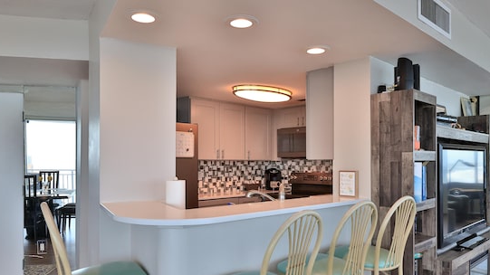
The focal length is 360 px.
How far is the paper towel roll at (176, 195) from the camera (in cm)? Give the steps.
Edges: (176, 178), (176, 207)
Real size ≈ 17.4 cm
Size in the image = 207 − 178 = 29 px
Depth = focal length × real size / size in the image = 360 × 17.4 / 29 = 216.0 cm
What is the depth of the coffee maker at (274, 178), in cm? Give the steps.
Edges: (273, 167), (273, 190)
Real size ≈ 35.7 cm
Size in the image = 190 − 167 = 23 px
Depth = focal length × real size / size in the image = 360 × 35.7 / 23 = 558.8 cm
